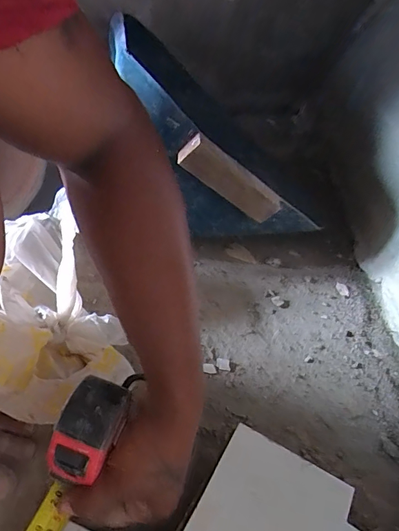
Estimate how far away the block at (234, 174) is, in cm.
49.6
